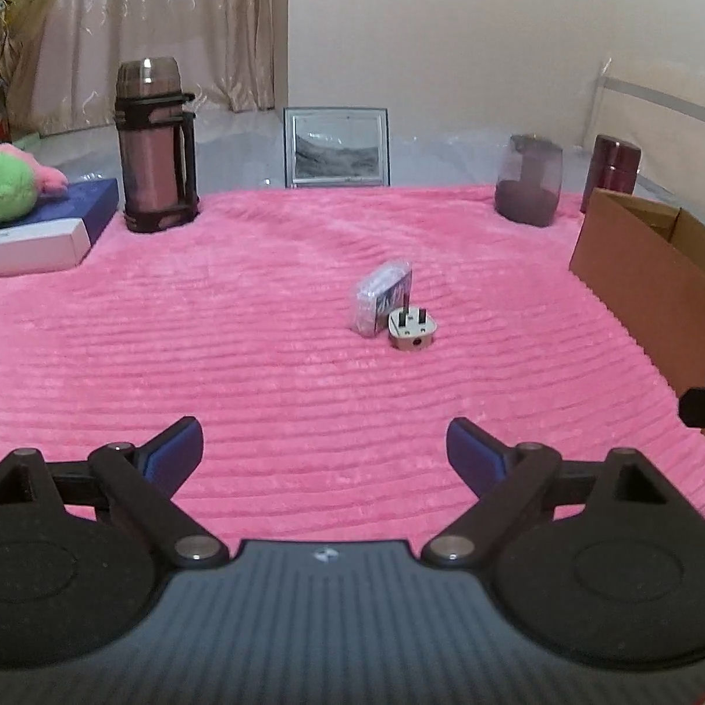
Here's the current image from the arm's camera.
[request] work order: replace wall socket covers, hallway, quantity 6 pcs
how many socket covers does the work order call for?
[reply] 6 pcs
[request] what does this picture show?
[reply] a gripper's view of a fuzzy pink blanket with a few household items spread across it and a curtain and pale wall behind.
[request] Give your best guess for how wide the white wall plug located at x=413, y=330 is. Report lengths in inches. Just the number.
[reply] 2.0
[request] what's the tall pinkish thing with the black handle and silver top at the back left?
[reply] a thermos flask
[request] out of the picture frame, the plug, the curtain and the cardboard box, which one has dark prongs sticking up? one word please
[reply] plug
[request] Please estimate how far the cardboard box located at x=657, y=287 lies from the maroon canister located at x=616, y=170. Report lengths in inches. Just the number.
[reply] 19.3
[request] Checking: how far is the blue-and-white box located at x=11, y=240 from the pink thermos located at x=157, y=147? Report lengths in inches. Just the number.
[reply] 10.7
